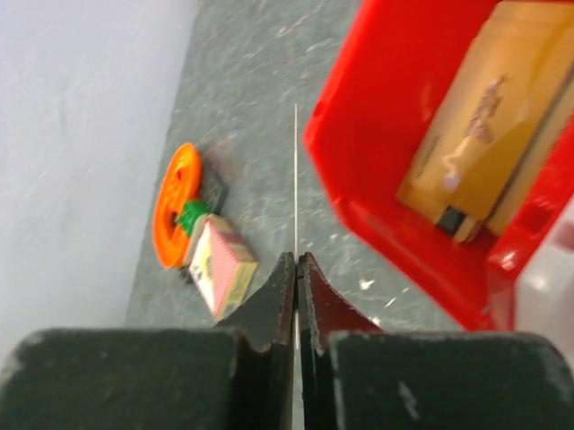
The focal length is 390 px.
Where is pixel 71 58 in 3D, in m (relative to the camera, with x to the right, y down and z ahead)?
(-0.340, -0.247, 0.620)

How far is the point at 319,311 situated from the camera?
0.088 m

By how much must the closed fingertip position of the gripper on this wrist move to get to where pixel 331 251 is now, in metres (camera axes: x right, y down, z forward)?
(0.028, 0.009, 0.129)

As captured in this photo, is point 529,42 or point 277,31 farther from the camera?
point 277,31

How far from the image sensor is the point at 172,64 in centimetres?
70.1

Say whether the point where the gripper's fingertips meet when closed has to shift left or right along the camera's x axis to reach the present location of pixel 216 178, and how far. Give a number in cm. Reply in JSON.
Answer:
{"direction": "left", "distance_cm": 8.4}

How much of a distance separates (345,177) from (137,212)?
602mm

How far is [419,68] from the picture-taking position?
0.638ft

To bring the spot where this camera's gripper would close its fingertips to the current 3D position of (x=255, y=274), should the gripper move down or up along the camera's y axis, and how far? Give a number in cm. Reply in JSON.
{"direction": "down", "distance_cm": 3.7}

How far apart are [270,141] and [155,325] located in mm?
326

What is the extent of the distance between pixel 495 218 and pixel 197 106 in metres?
0.460

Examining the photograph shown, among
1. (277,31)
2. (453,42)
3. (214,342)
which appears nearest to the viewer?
(214,342)

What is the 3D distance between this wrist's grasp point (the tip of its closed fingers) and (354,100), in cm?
8.6

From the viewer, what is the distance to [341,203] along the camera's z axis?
0.209m

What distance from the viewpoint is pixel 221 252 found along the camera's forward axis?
1.221 ft

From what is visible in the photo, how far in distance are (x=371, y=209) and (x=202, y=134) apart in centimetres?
36.9

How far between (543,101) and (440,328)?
119 mm

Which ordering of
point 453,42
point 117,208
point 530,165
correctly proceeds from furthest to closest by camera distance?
point 117,208, point 453,42, point 530,165

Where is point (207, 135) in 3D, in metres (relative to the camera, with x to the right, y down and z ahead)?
(-0.102, -0.102, 0.503)

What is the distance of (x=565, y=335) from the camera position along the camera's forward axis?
0.359 feet

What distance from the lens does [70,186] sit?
2.156ft

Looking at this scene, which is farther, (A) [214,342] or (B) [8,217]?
(B) [8,217]

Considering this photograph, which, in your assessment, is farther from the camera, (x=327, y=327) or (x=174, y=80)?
(x=174, y=80)

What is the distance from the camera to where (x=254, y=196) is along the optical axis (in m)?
0.381

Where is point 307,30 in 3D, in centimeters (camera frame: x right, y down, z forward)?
(1.9, -16.9, 35.3)

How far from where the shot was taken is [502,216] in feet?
0.575

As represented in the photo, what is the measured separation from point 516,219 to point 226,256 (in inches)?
11.26
